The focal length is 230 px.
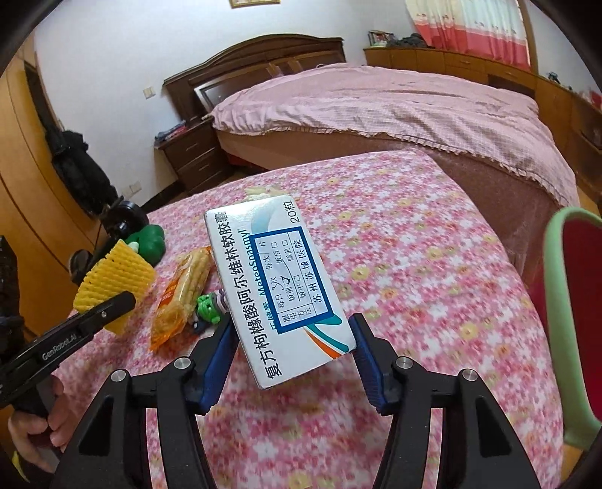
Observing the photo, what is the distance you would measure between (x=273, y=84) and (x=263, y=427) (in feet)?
6.555

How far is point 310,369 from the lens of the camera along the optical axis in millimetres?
93

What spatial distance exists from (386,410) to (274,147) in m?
1.162

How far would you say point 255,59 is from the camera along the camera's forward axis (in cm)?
152.5

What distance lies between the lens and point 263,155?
1.178m

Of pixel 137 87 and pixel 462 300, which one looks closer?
pixel 462 300

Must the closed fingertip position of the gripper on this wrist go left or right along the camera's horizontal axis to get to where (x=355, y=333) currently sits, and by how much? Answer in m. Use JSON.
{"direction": "right", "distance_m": 0.027}

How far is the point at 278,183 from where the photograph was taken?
0.939ft

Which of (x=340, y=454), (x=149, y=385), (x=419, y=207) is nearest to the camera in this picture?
(x=149, y=385)

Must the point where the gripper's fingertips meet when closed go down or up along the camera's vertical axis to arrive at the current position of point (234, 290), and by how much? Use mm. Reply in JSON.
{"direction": "up", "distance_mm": 22}

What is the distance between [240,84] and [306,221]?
79.35 inches

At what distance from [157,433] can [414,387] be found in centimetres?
17.3

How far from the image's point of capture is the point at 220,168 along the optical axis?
1.618 meters

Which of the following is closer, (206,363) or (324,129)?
(206,363)

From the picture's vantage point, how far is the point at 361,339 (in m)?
0.094

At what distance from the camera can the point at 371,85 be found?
1036 mm

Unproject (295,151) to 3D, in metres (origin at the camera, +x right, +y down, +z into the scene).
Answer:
(-0.001, -0.466, 0.951)

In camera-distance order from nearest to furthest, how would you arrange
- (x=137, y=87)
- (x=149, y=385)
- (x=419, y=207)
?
(x=149, y=385)
(x=419, y=207)
(x=137, y=87)

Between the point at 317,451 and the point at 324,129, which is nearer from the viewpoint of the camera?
the point at 317,451

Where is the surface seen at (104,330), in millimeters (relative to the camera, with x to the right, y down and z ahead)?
(-226, 87, 195)

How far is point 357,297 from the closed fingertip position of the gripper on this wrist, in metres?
0.048

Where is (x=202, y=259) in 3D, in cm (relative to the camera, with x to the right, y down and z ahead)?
(-8.0, 0.2, 19.0)

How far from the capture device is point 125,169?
1.408 m

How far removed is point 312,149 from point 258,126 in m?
0.401

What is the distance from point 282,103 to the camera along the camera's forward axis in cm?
100.6

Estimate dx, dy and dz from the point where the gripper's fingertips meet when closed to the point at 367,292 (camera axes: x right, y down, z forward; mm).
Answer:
(48, -13, 24)

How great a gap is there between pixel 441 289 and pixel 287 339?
4.40 inches
